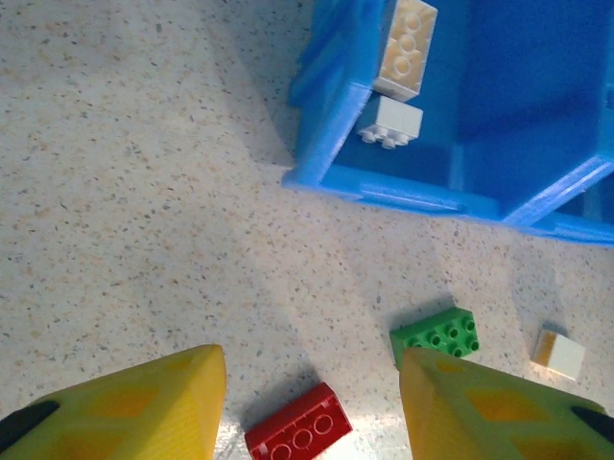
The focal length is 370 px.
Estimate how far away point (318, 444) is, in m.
0.24
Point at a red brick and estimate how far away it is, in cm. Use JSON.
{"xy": [297, 425], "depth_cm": 23.9}
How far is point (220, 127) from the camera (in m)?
0.24
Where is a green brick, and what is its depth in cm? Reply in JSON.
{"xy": [436, 335], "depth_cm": 26.9}
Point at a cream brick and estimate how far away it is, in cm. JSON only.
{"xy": [408, 47], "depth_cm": 25.1}
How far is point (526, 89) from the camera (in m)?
0.24
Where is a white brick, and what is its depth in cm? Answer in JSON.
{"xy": [389, 122], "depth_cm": 23.7}
